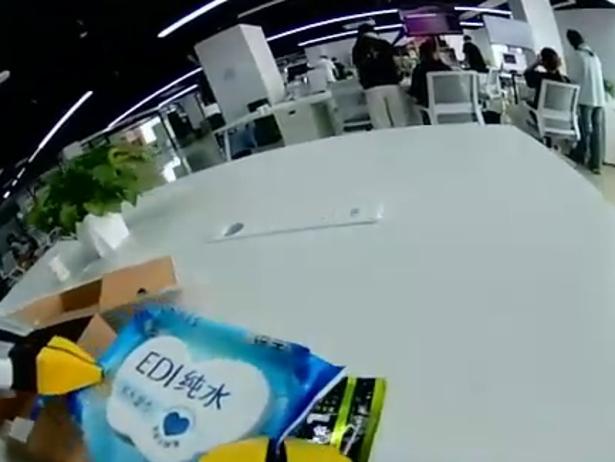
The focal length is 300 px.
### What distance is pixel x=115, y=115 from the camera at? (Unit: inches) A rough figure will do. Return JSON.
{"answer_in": 207}

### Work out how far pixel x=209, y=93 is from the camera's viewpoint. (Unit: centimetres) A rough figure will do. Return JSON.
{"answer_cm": 536}

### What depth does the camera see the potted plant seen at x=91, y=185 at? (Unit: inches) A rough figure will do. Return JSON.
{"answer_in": 23}

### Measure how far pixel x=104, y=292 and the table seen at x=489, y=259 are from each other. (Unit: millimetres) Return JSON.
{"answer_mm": 406}

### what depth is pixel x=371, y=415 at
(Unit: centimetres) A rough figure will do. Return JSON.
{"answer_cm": 18}

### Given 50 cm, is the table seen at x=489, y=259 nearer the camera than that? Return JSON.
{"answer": true}

